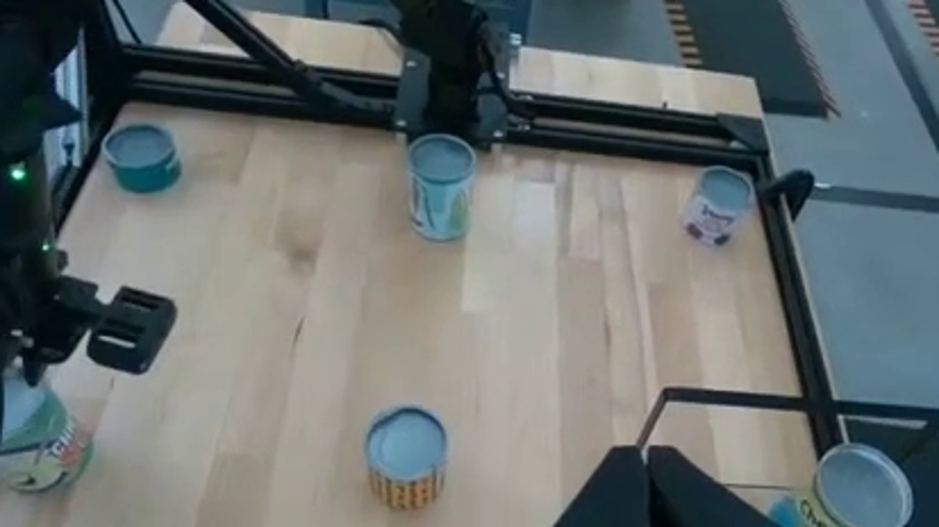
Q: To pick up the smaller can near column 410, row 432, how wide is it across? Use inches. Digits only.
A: 2.3
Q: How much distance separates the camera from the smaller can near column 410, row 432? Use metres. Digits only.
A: 0.575
